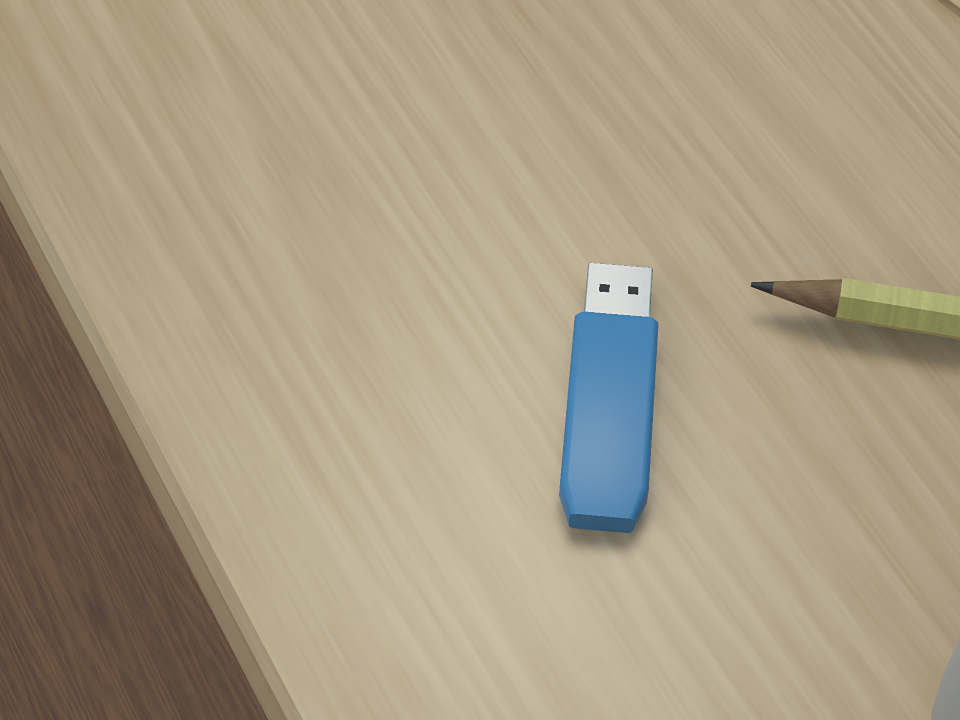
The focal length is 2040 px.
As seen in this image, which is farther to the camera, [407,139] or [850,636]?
[407,139]

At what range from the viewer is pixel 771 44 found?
41.4cm

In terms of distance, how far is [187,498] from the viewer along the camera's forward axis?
13.95 inches

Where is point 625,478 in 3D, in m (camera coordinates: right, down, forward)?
(0.025, 0.020, 0.349)

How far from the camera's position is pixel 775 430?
0.36 meters

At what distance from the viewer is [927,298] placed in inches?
14.44

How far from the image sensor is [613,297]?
1.219 feet

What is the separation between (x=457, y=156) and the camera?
397 millimetres

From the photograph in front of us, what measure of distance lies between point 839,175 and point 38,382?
80.7cm

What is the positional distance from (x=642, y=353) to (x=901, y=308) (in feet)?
0.16

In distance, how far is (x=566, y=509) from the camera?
0.35 m

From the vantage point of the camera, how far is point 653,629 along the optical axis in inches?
13.42

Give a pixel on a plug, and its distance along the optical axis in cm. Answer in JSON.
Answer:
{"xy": [610, 401], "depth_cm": 35.8}

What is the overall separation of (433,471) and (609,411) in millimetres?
33

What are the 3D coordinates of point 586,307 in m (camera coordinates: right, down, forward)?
(0.019, -0.010, 0.370)

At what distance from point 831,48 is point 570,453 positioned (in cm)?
11.5

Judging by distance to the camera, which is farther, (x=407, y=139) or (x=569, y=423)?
(x=407, y=139)
